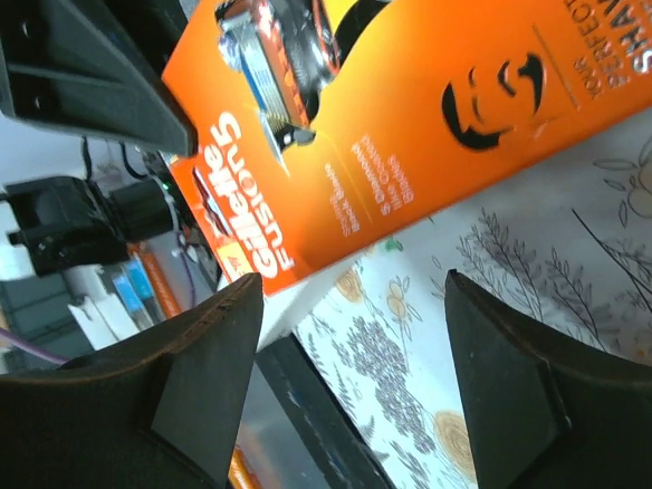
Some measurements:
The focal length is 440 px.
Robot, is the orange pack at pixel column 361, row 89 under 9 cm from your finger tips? yep
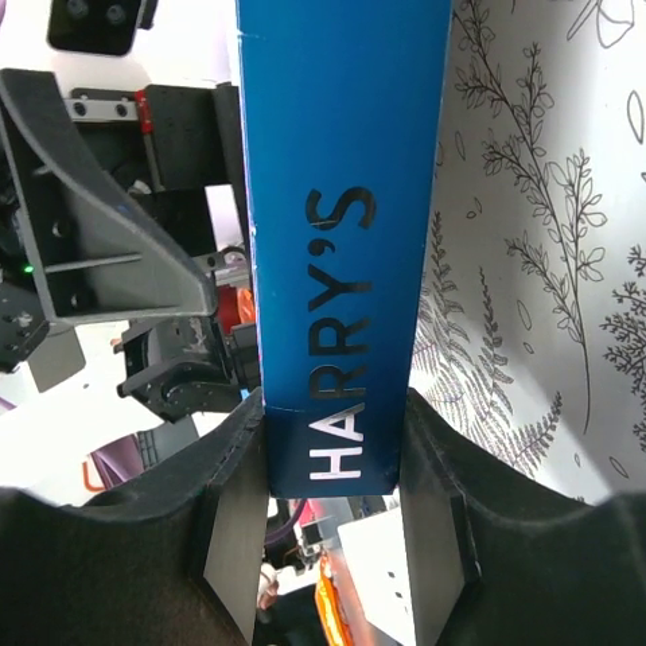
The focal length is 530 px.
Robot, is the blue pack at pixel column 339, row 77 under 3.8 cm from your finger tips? nope
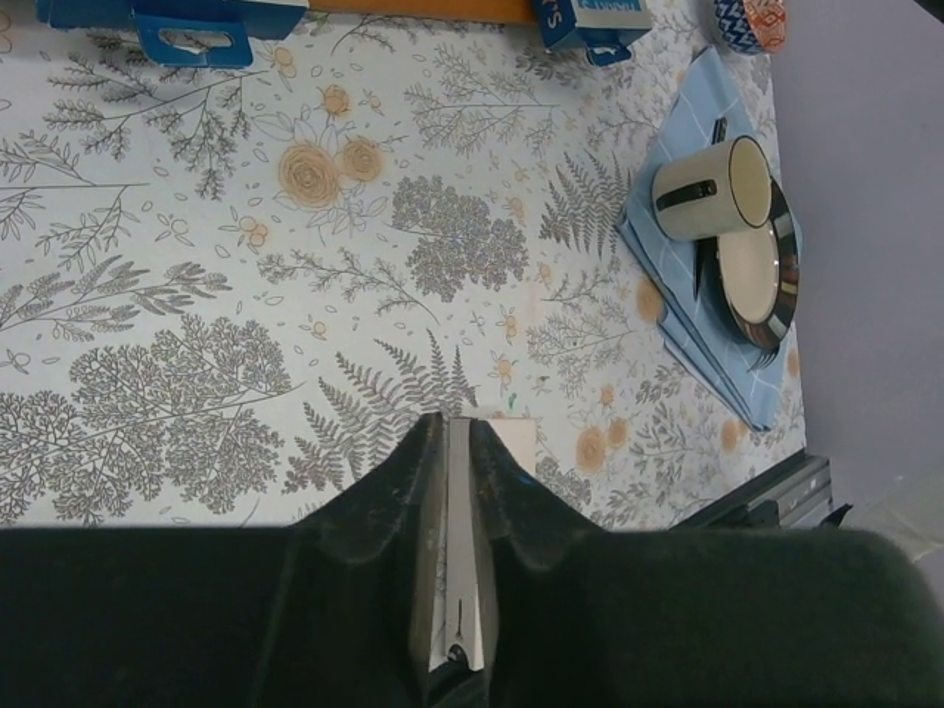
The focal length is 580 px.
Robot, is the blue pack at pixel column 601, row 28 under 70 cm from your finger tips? yep
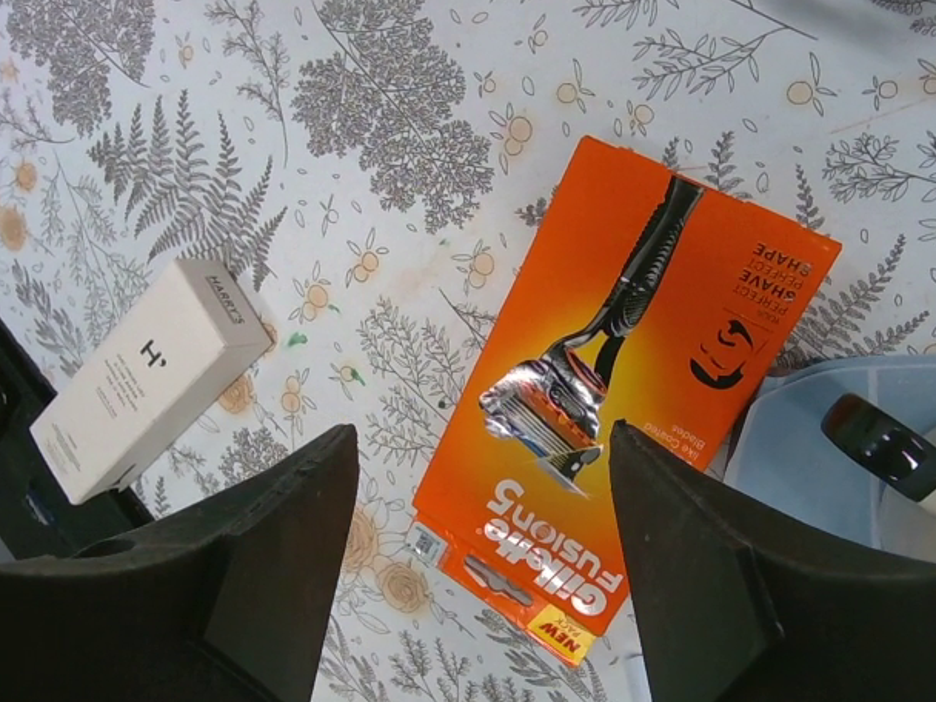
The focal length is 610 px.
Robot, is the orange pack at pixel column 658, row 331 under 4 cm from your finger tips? nope
